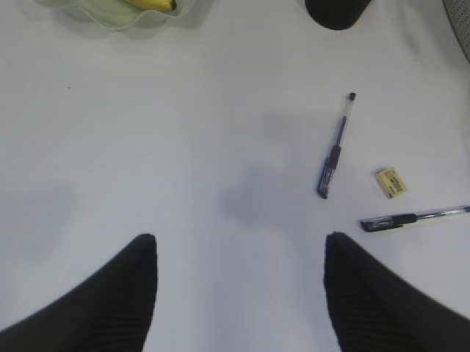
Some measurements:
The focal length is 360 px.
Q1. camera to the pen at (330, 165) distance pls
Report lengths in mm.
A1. 416

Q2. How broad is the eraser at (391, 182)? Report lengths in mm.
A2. 24

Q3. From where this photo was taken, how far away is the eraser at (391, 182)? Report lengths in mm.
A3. 420

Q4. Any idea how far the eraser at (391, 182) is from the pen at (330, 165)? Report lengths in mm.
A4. 73

